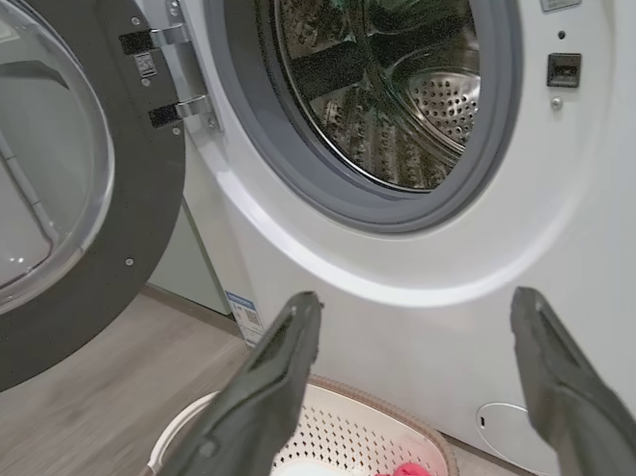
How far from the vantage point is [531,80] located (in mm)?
315

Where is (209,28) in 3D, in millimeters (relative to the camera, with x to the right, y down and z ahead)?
(-110, -215, 507)

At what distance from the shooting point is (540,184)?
13.71 inches

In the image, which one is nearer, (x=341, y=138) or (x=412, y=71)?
(x=341, y=138)

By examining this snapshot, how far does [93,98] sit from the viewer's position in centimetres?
48.6

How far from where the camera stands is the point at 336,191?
0.544m

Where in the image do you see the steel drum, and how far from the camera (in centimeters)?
(383, 54), 75.4 centimeters

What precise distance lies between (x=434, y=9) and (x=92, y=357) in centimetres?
87.2

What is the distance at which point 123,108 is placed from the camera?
20.11 inches

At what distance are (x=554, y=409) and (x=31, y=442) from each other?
93.6 cm

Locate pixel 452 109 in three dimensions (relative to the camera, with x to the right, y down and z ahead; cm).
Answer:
(21.7, -21.1, 74.7)

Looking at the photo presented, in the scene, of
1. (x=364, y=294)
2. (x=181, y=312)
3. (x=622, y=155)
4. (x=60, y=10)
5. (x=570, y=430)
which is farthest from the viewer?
(x=181, y=312)

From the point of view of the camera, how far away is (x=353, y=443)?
1.889 ft

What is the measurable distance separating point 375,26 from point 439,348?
51.0 centimetres

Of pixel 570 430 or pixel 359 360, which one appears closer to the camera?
pixel 570 430

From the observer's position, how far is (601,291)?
1.115 feet

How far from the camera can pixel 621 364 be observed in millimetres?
363

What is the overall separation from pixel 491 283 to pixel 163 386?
643 mm
